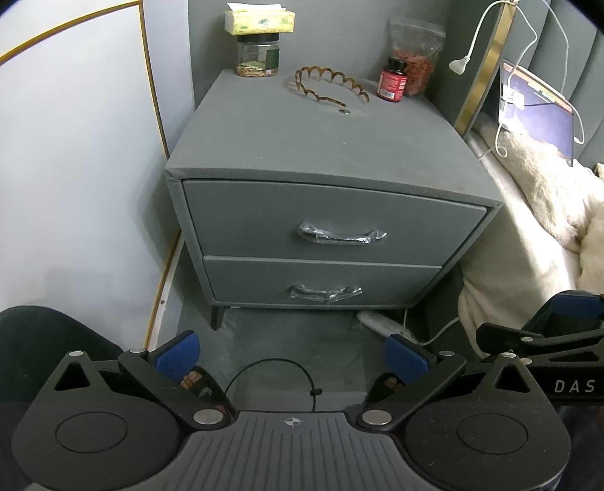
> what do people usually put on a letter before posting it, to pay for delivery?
a postage stamp
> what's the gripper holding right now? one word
nothing
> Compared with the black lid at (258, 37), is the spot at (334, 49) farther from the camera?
Yes
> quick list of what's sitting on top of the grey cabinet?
jar, tissue pack, headband, bottle, bag
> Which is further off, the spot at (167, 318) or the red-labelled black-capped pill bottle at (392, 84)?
The spot at (167, 318)
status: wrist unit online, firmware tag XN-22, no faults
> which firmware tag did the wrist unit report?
The wrist unit reported firmware tag XN-22.
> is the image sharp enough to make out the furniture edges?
yes, reasonably sharp
